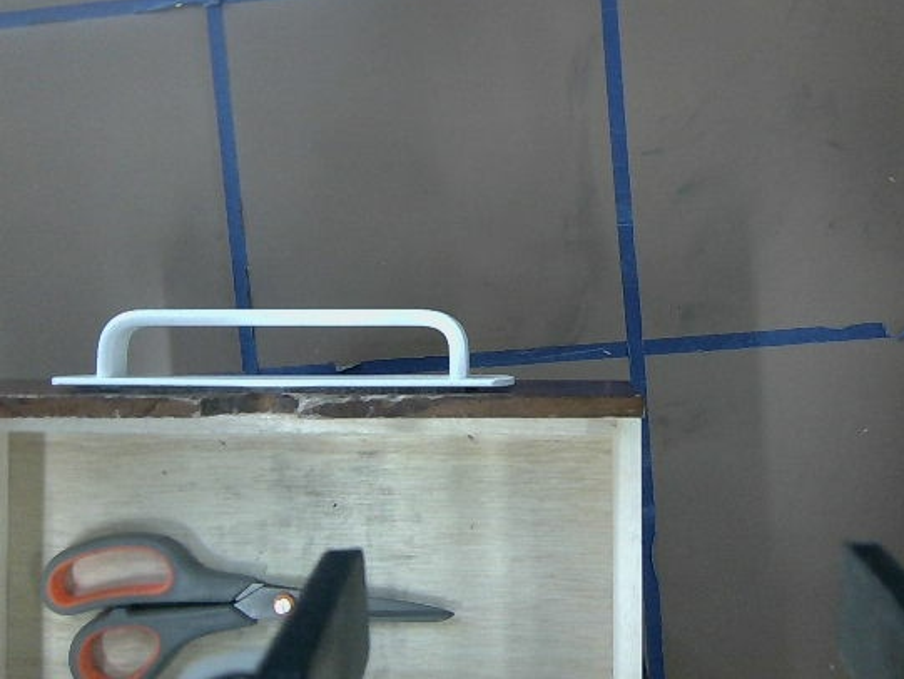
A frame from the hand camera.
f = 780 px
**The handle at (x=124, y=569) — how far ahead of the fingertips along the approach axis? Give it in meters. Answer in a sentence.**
The handle at (x=124, y=569) lies ahead of the gripper tips, along the gripper axis, by 0.210m.

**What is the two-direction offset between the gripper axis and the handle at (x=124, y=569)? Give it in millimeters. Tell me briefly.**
It's 219mm to the left and 108mm down.

